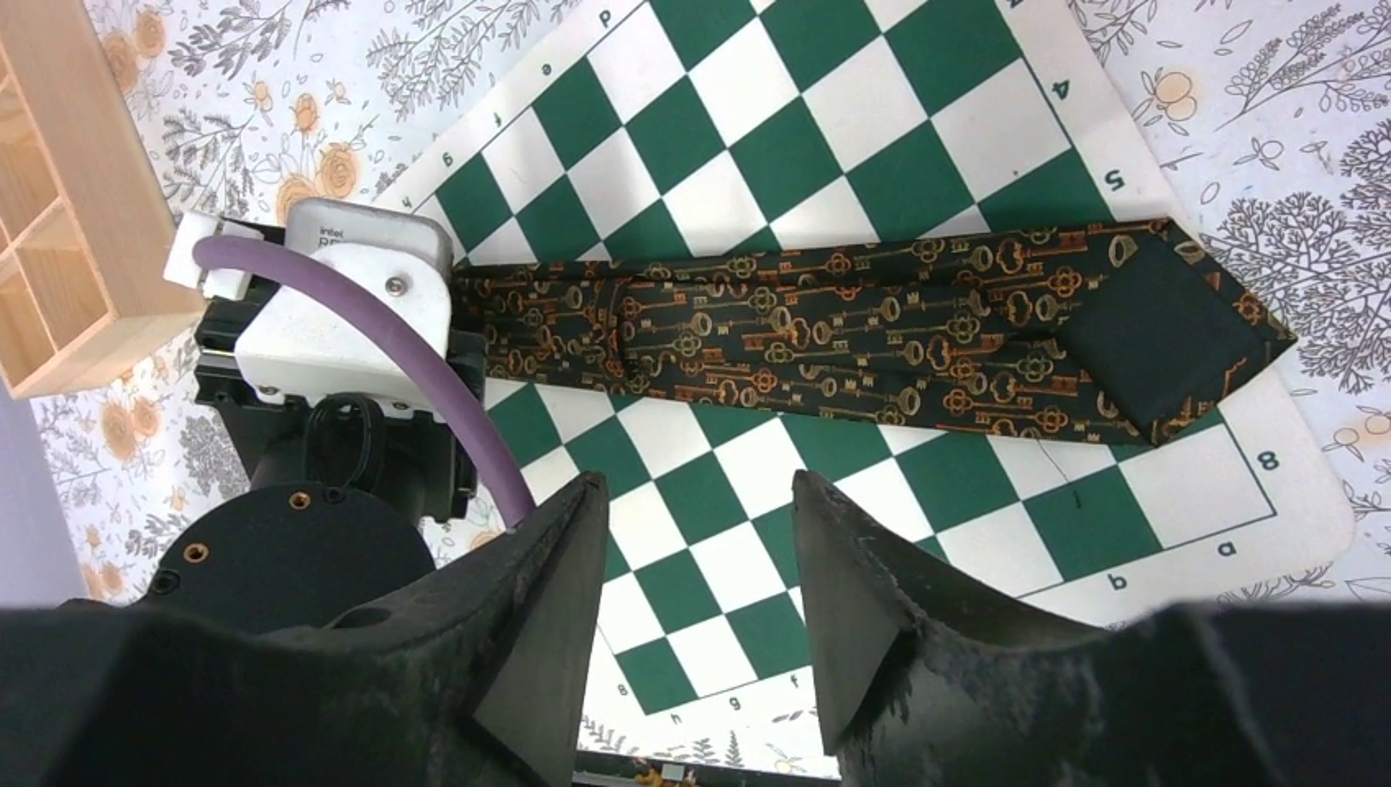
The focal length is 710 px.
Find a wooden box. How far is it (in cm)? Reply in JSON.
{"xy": [89, 204], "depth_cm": 42.4}
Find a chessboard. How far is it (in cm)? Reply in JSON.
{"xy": [712, 127], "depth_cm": 30.2}
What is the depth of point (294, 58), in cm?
39.3
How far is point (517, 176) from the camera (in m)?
0.347
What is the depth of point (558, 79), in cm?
32.8
